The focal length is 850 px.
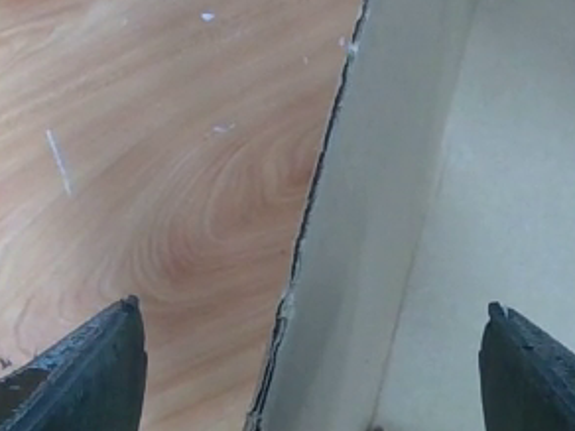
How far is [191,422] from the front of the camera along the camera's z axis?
277 millimetres

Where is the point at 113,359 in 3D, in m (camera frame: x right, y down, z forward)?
(-0.025, 0.021, 0.124)

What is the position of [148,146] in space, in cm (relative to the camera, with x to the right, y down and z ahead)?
(-4.6, -2.3, 28.8)

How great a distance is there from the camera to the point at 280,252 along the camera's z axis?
289 mm

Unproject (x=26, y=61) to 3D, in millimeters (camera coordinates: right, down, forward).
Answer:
(-86, -51, 287)

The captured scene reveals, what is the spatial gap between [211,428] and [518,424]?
17.3cm

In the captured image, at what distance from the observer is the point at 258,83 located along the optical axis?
0.295 m

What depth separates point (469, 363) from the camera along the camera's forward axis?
290mm

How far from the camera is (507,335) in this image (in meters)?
0.129

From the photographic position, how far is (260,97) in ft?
0.967

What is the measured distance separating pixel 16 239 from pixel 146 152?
50mm

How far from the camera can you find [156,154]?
0.944ft

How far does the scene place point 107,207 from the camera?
0.283 meters

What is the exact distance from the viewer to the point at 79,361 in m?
0.112

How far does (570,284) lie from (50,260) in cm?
17.9

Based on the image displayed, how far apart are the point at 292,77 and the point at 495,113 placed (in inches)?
2.92

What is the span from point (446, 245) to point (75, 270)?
12.5 cm
